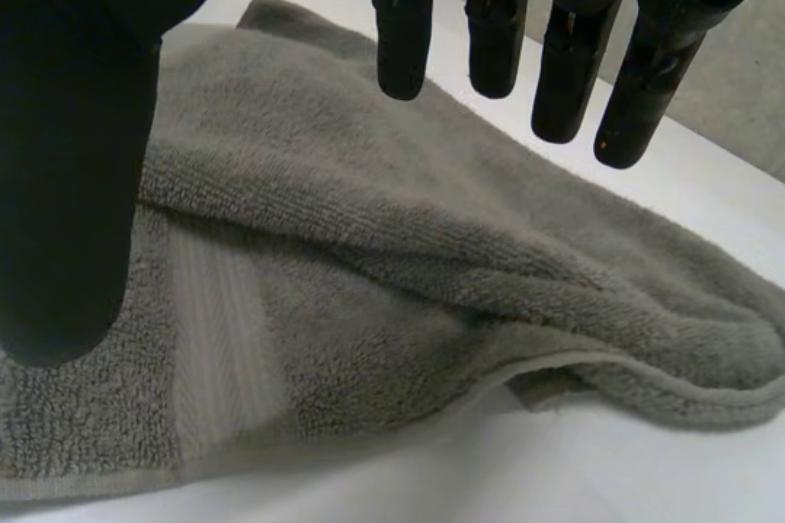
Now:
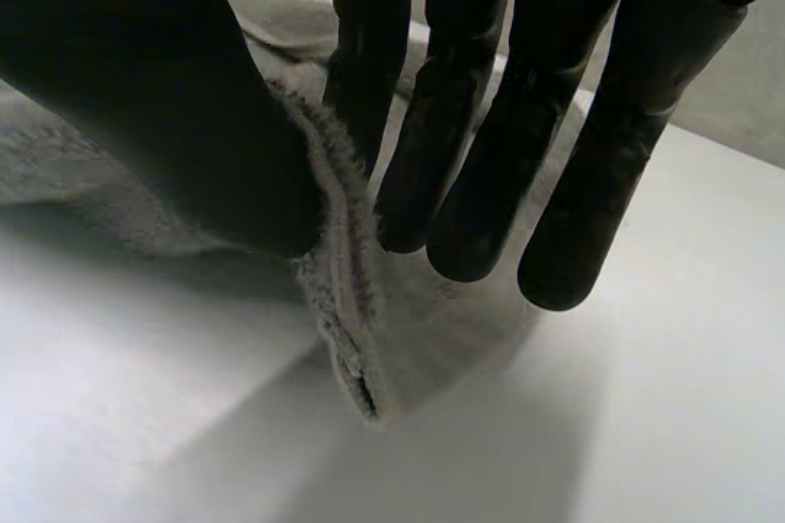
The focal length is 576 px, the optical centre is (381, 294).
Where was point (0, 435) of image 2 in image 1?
out of view
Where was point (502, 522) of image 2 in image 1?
out of view
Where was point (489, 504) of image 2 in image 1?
out of view
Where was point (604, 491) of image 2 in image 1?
out of view
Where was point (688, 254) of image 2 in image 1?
out of view
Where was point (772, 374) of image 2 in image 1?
out of view
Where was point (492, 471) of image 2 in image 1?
out of view
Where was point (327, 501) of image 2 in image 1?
out of view
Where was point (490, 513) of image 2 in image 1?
out of view
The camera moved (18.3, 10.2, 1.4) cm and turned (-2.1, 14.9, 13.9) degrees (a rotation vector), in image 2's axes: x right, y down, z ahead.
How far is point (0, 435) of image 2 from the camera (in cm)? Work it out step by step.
Match in image 1: out of view, so can't triangulate
Depth by eye ≈ 22.3 cm
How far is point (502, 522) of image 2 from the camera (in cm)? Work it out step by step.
Match in image 1: out of view, so can't triangulate
Depth by eye ≈ 23.4 cm
